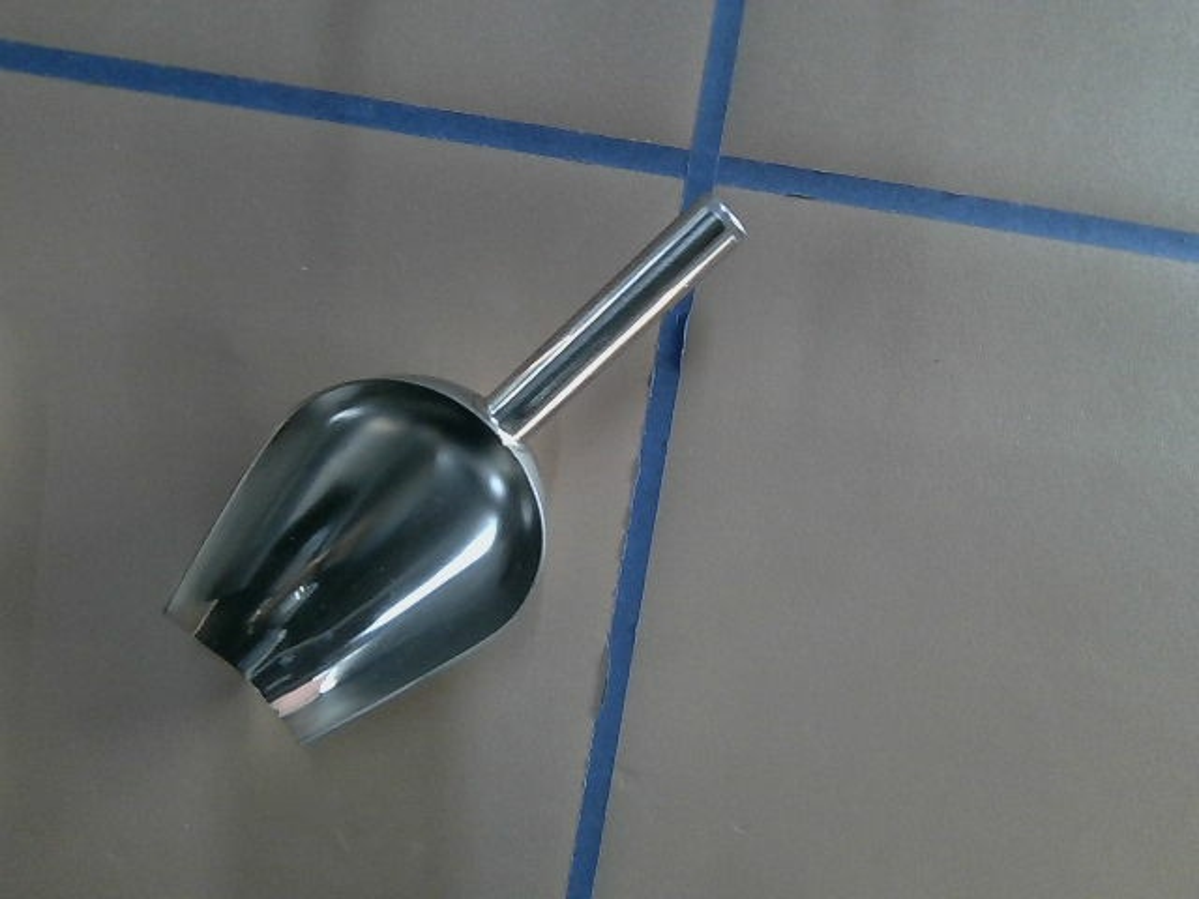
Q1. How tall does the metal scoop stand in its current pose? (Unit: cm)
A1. 5.4 cm

